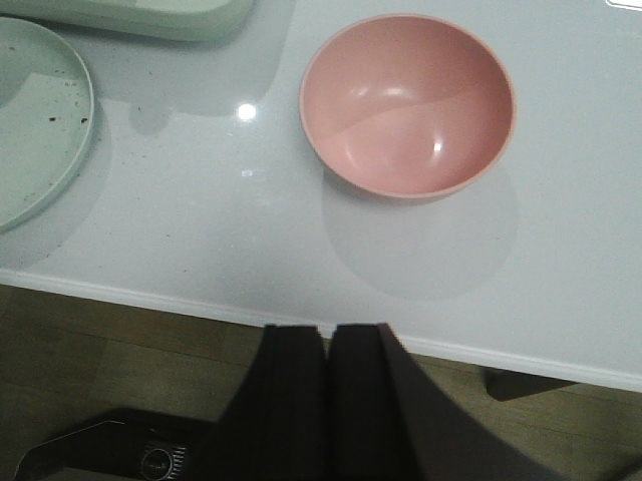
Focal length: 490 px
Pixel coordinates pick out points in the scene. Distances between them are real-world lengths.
Query: Straight-line distance, the point at column 595, row 279 to the point at column 602, row 85?
Result: 15.6 cm
Query: Straight-line distance, the point at column 554, row 265 to the point at column 52, row 57?
Result: 40.0 cm
Query: Straight-line distance, the point at column 411, row 267 to the point at column 597, row 154?
Result: 16.2 cm
Query: What depth would a depth sensor at the camera report for the point at column 52, row 57?
Result: 38.7 cm
Query: how far away is the point at column 141, row 419 from the camera in this shot
Result: 103.7 cm
Query: What distance is the point at column 595, row 279 from the camera at?
Result: 32.9 cm
